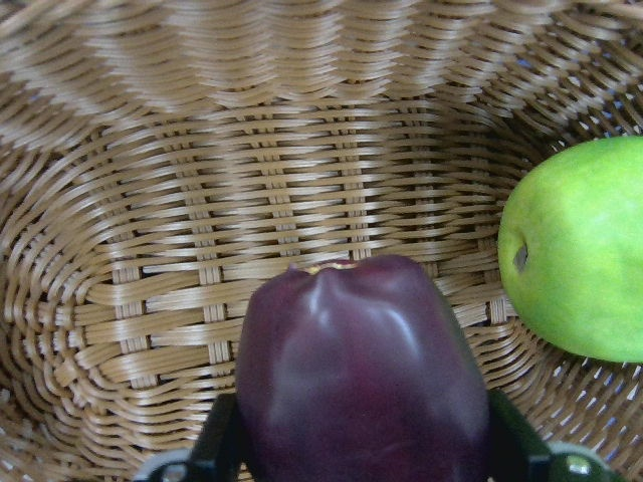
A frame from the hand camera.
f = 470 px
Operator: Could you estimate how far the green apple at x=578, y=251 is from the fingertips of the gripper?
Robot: approx. 9.1 cm
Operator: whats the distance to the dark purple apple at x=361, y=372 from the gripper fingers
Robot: approx. 3.1 cm
